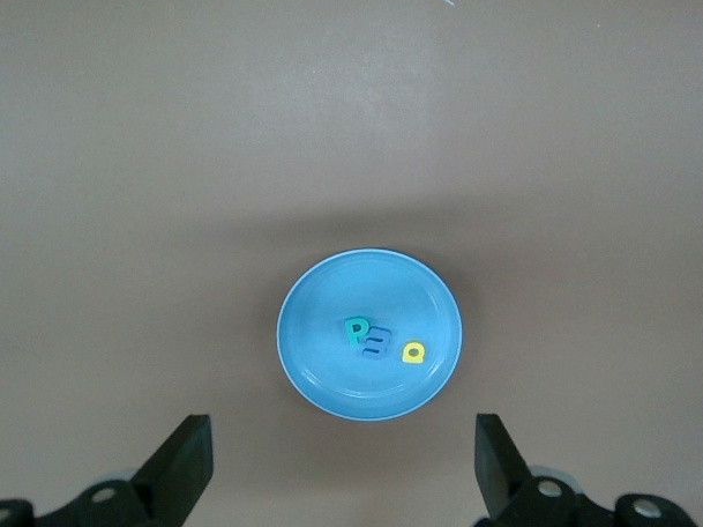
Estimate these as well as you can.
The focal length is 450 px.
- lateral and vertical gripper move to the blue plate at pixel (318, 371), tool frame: 2 inches left, 4 inches down
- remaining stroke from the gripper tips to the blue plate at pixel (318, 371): 13 inches
